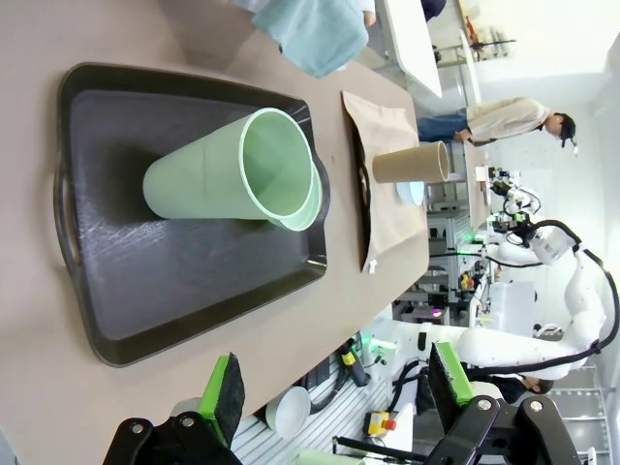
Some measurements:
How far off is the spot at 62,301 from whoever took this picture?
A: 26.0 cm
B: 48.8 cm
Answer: A
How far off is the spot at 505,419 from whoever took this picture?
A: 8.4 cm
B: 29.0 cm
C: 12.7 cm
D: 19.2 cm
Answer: A
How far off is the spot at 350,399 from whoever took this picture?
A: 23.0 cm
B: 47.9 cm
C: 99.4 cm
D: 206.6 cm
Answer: C
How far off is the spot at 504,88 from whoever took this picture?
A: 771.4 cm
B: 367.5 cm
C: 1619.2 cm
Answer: B
